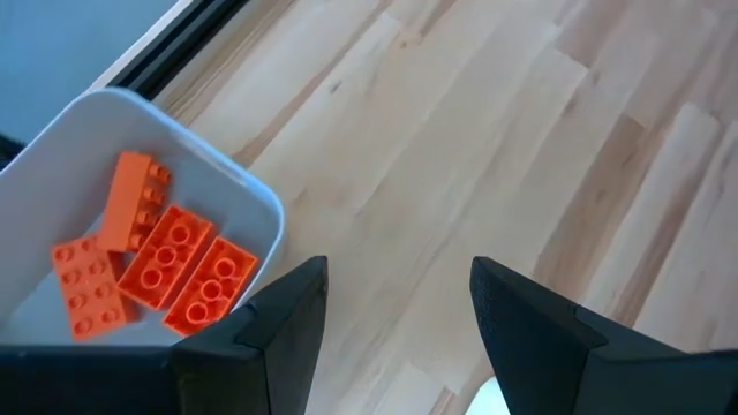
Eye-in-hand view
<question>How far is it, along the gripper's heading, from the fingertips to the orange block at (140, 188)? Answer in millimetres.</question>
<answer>141 millimetres</answer>
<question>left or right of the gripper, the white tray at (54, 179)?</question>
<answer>left</answer>
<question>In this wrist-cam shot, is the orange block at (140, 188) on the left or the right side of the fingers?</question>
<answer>left</answer>
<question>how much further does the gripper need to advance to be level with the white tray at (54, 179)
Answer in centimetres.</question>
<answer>12.8 centimetres</answer>
